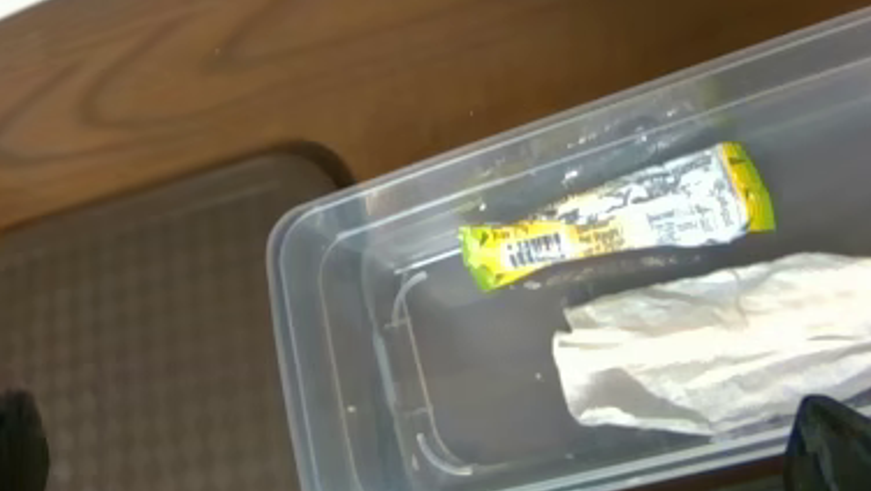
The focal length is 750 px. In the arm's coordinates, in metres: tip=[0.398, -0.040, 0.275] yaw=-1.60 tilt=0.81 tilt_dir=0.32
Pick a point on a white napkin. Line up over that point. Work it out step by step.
White napkin: pixel (693, 357)
Going straight down, the gripper lands at: (615, 443)
Error right in the image ~ 0.038 m
Error up in the image ~ 0.035 m
Image right, in the arm's axes = (cos(yaw), sin(yaw)) = (cos(-1.60), sin(-1.60)) = (-0.029, -1.000)
Image up, in the arm's axes = (-sin(yaw), cos(yaw)) = (1.000, -0.029)
Move = error right * image right + error up * image up = 0.038 * (-0.029, -1.000) + 0.035 * (1.000, -0.029) = (0.034, -0.039) m
Target = tip + move = (0.398, -0.040) + (0.034, -0.039) = (0.432, -0.079) m
Length of the move = sqrt(0.034**2 + (-0.039)**2) = 0.052 m
Lined up before the move (within 0.02 m)? 0.052 >= 0.02, so no
